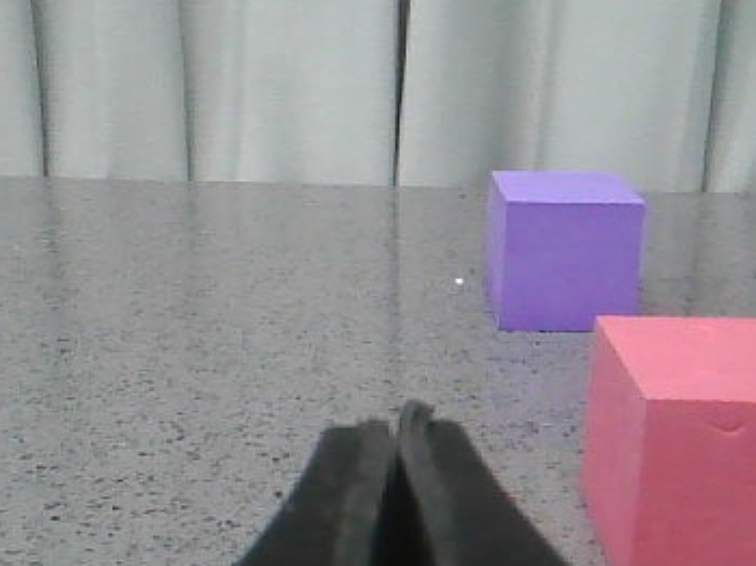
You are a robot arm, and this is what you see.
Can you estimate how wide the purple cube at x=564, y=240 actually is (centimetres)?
6.8cm.
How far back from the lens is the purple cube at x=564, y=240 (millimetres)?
464mm.
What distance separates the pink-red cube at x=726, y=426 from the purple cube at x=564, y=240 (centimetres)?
19.9cm.
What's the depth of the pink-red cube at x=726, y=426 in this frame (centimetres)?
27.2cm.
